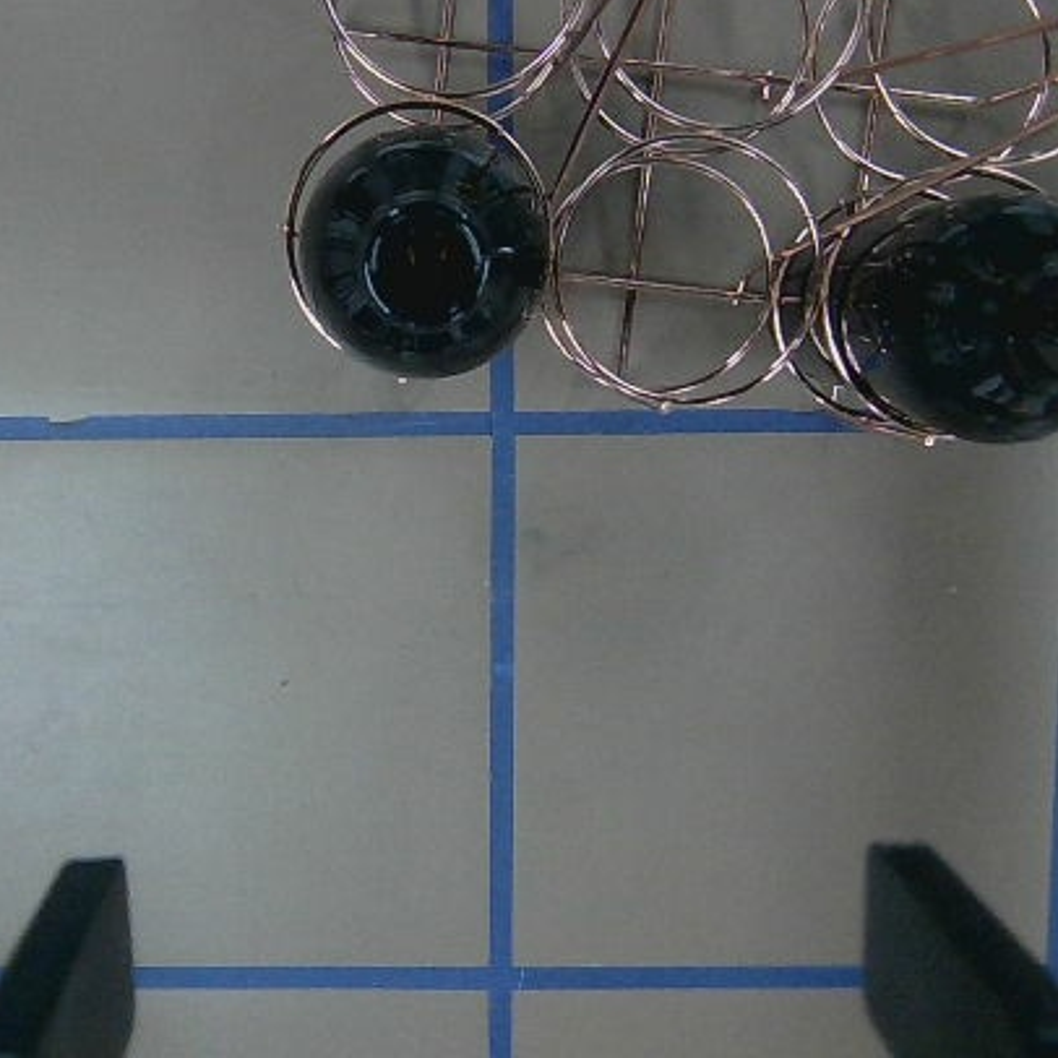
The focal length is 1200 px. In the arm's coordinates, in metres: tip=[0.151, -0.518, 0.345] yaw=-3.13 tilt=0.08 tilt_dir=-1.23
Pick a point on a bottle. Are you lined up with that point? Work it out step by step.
Bottle: pixel (426, 230)
Spot straight below the gripper: (454, 558)
Gap right in the image ≈ -0.008 m
Gap up in the image ≈ 0.098 m
Image right, in the arm's axes = (cos(yaw), sin(yaw)) = (cos(-3.13), sin(-3.13)) = (-1.000, -0.012)
Image up, in the arm's axes = (-sin(yaw), cos(yaw)) = (0.012, -1.000)
Move = gap right * image right + gap up * image up = -0.008 * (-1.000, -0.012) + 0.098 * (0.012, -1.000) = (0.009, -0.098) m
New position = tip + move = (0.151, -0.518) + (0.009, -0.098) = (0.160, -0.616) m
Length of the move = sqrt(0.009^2 + (-0.098)^2) = 0.098 m
Lined up (within 0.02 m)? 0.098 >= 0.02, so no
